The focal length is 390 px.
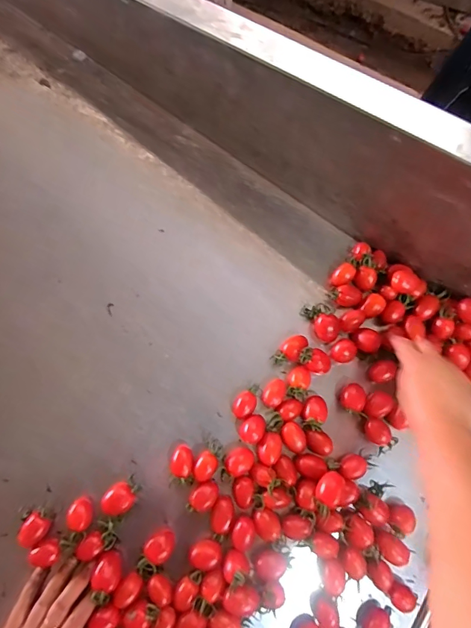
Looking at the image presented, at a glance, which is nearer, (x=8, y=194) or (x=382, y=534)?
(x=382, y=534)

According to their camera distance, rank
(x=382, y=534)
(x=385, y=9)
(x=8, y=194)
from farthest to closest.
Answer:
(x=385, y=9)
(x=8, y=194)
(x=382, y=534)

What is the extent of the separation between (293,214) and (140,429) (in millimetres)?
346

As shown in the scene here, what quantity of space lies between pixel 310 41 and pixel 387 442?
58.74 inches

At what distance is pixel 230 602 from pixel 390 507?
8.18 inches

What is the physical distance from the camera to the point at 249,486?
45.5cm

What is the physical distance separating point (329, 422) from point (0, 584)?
0.409 metres

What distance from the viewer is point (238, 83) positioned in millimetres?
435

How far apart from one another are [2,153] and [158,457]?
43.8 centimetres

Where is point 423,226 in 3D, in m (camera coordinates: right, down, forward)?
(0.214, -0.100, 0.448)

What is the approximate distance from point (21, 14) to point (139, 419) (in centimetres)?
57.3

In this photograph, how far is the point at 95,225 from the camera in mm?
525

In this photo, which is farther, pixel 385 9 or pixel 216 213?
pixel 385 9

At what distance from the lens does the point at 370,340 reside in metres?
0.500

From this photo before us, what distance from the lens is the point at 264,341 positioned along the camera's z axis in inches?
20.41

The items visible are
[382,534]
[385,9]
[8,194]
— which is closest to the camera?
[382,534]

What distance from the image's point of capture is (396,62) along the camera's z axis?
1.445 meters

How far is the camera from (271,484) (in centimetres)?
44.6

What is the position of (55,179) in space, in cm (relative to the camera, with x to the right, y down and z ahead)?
(-23.9, -17.7, 52.0)

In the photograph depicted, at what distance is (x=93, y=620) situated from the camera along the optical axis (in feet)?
1.340

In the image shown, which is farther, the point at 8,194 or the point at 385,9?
the point at 385,9

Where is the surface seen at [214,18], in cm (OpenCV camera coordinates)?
(-2.2, -30.7, 40.9)

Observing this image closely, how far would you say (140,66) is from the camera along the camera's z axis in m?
0.507
